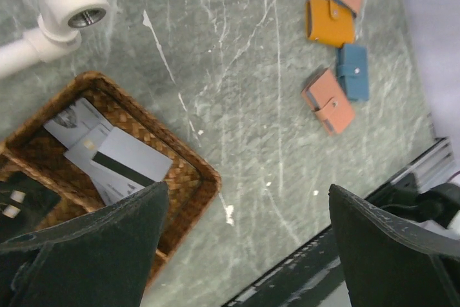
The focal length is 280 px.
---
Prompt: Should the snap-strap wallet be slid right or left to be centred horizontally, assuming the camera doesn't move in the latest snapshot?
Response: Left

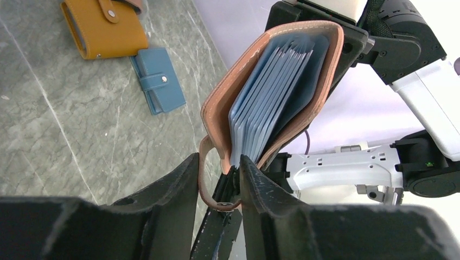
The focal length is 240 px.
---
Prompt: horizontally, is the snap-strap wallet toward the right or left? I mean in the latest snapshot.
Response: Left

